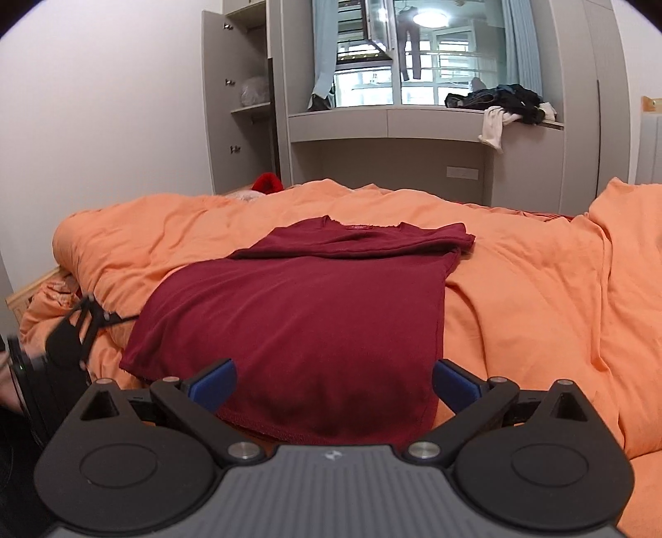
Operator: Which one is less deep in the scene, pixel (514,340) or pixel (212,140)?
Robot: Pixel (514,340) is closer to the camera.
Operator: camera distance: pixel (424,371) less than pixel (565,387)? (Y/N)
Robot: N
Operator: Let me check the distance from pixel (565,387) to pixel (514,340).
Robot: Straight line: 0.22 m.
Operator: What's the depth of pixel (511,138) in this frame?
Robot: I'd estimate 1.45 m.
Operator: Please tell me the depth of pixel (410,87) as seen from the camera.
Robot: 2.22 m or so.
